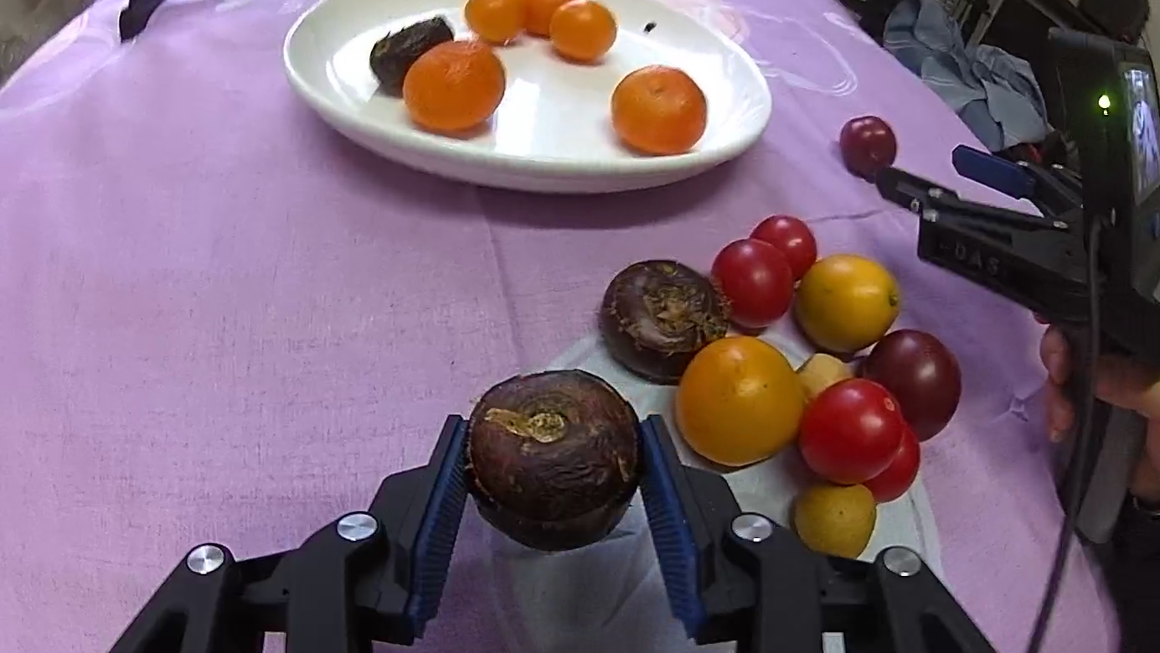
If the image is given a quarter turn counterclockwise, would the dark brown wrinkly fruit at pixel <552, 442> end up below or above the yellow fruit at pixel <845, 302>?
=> Below.
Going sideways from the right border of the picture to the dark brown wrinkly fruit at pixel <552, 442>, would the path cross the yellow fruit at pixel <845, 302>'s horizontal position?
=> Yes.
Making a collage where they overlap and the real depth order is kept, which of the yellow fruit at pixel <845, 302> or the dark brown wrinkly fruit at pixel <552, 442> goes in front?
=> The dark brown wrinkly fruit.
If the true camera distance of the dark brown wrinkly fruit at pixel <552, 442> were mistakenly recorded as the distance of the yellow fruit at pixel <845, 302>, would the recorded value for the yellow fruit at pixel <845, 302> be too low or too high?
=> Too low.
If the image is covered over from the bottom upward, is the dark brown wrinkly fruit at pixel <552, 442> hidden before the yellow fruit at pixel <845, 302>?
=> Yes.
